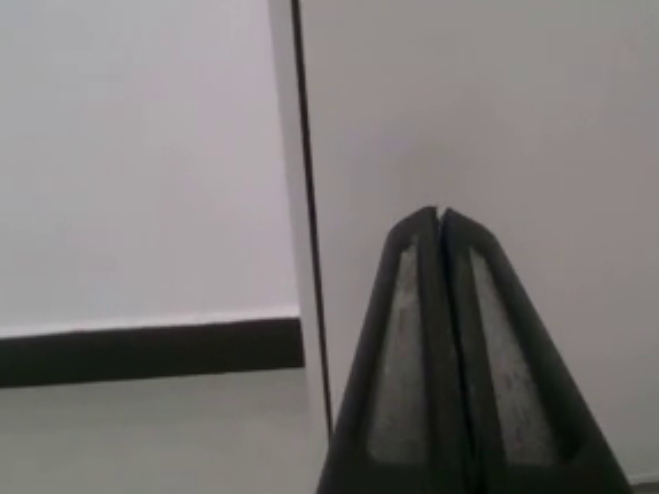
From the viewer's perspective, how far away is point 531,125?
322 millimetres

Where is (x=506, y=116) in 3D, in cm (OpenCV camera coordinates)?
(7.6, -5.6, 31.8)

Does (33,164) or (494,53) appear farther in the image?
(33,164)

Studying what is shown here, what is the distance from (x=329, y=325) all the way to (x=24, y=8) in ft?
1.153

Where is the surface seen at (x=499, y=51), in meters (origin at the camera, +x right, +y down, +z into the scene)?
(0.068, -0.078, 0.299)

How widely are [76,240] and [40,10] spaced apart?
8.24 inches

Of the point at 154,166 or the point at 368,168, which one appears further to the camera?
the point at 154,166

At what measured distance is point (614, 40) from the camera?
0.984ft

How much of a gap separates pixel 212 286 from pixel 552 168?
44.9 cm

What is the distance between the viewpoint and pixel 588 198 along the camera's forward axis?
35.0cm

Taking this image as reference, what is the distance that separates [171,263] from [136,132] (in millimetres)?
138

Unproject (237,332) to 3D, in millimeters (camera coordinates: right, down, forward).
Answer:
(-90, 84, 753)

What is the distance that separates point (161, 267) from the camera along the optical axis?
0.710 meters

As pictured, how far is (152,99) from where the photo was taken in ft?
1.986

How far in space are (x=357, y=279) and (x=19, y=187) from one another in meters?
0.402

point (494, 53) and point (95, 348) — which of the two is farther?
point (95, 348)

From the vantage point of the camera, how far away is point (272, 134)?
24.57 inches

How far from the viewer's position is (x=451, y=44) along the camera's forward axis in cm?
29.6

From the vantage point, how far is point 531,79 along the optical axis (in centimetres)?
30.8

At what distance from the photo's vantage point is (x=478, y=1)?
28.5 cm

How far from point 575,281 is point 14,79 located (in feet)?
1.463
